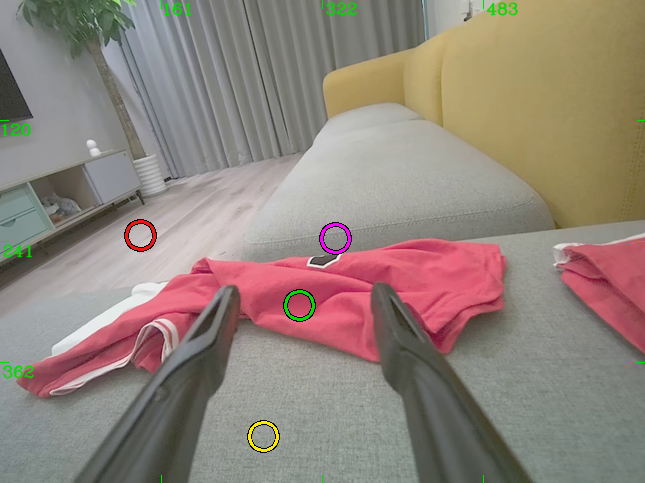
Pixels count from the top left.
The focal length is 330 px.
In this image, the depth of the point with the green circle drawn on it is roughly 0.27 meters.
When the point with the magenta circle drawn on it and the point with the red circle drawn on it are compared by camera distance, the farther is the point with the red circle drawn on it.
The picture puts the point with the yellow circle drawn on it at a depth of 0.18 meters.
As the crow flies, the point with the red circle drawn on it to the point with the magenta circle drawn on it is 1.84 meters.
